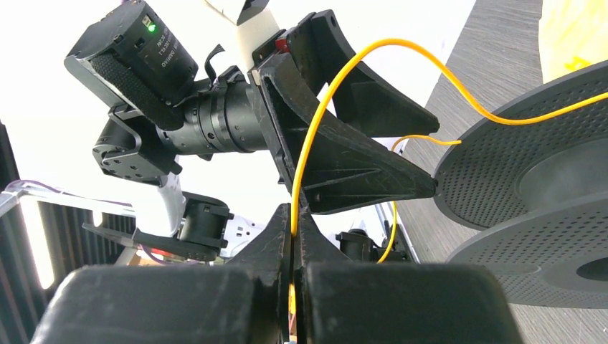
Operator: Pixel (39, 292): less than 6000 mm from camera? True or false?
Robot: True
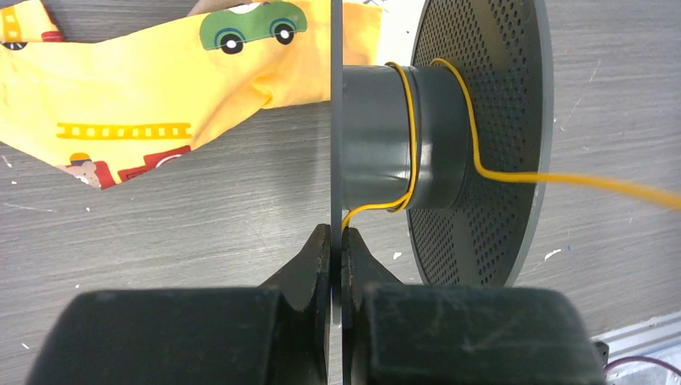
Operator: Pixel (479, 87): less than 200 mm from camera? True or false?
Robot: True
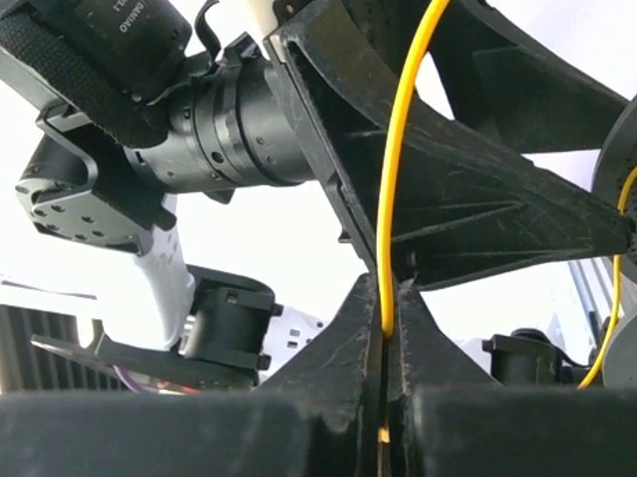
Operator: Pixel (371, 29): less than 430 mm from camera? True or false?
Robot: True
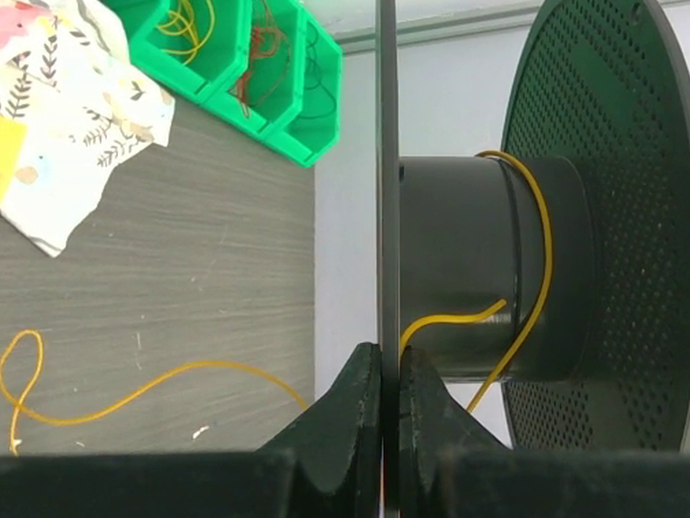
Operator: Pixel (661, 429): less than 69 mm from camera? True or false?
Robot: False
